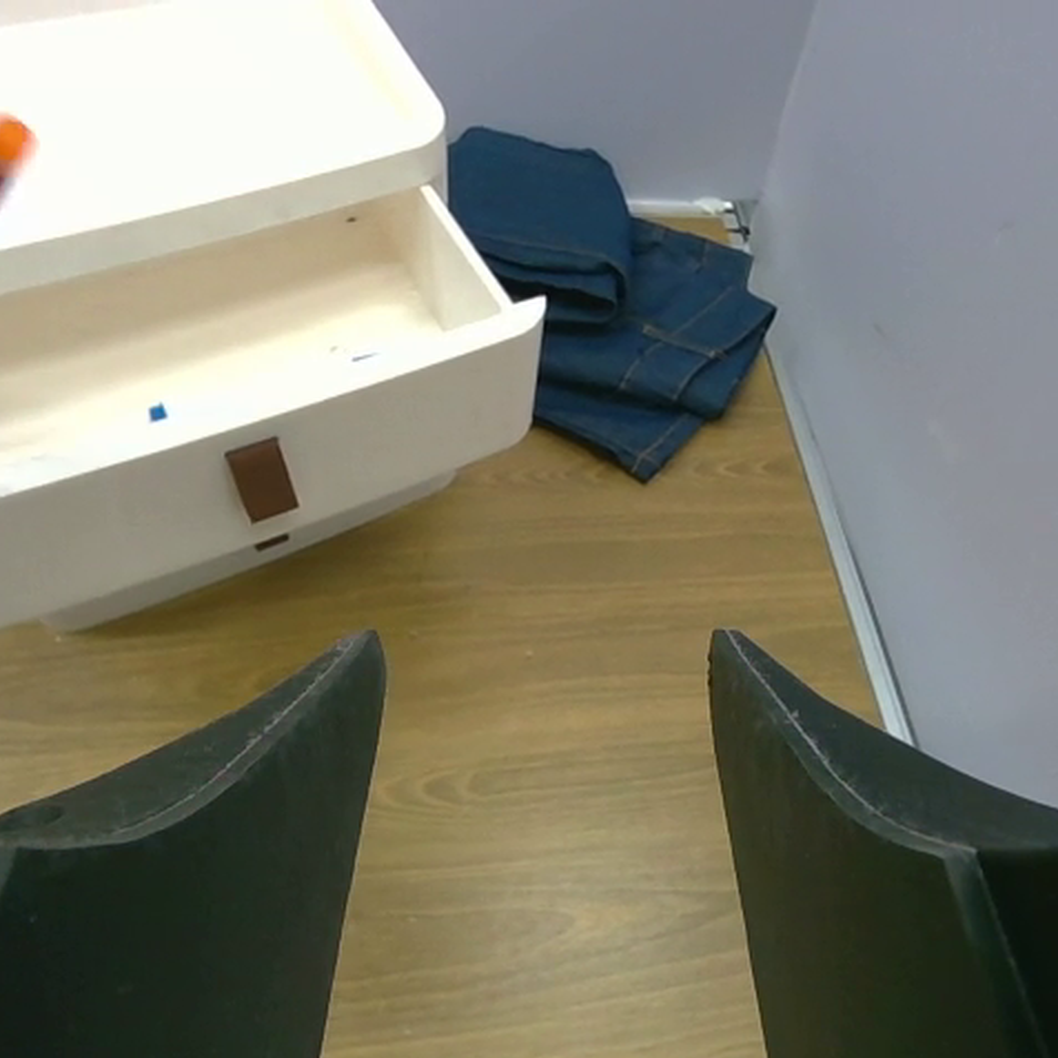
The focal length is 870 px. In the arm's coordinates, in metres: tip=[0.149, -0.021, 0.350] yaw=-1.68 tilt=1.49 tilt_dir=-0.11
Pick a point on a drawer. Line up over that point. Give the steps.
Drawer: pixel (353, 371)
Where the gripper would land: (507, 977)
Error right in the image ≈ -0.071 m
Error up in the image ≈ 0.179 m
Image right, in the arm's axes = (cos(yaw), sin(yaw)) = (cos(-1.68), sin(-1.68)) = (-0.109, -0.994)
Image up, in the arm's axes = (-sin(yaw), cos(yaw)) = (0.994, -0.109)
Move = error right * image right + error up * image up = -0.071 * (-0.109, -0.994) + 0.179 * (0.994, -0.109) = (0.186, 0.051) m
New position = tip + move = (0.149, -0.021) + (0.186, 0.051) = (0.335, 0.030) m
Length of the move = sqrt(0.186^2 + 0.051^2) = 0.193 m
Already lined up (within 0.02 m)? 0.193 >= 0.02, so no
